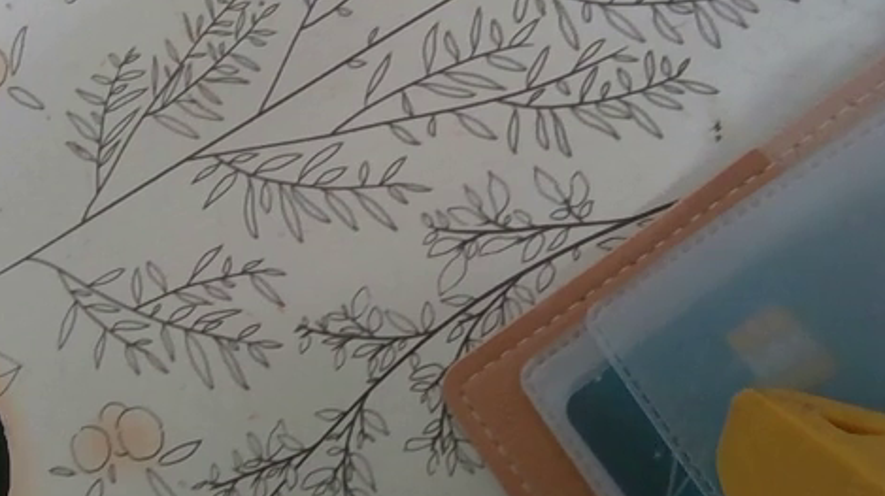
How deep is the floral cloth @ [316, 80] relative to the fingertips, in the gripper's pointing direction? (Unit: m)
About 0.051 m, forward only.
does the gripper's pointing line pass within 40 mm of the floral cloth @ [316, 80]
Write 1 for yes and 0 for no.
1
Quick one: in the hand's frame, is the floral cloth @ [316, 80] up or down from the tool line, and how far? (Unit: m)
It's 0.029 m up in the gripper's frame.
